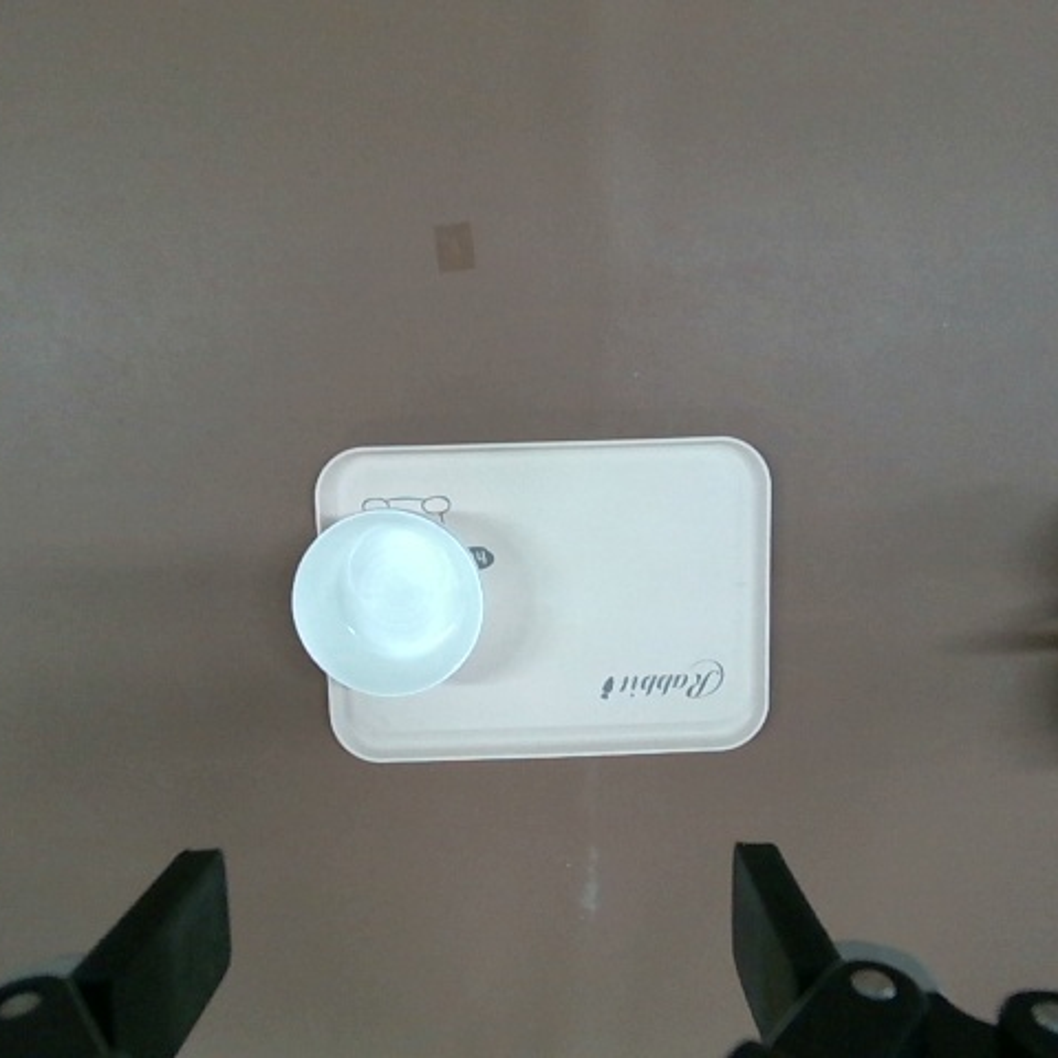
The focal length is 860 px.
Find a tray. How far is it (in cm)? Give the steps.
Position in the image: (622, 552)
Endpoints: (541, 445), (550, 755)
Size in the image = √((550 - 541)² + (755 - 445)²) = 310 px
Physical size ≈ 21.9 cm
Depth = focal length · physical size / size in the image = 860 · 21.9 / 310 = 60.8 cm
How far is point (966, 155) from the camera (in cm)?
55.1
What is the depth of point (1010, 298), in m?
0.565
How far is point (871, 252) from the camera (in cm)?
55.9
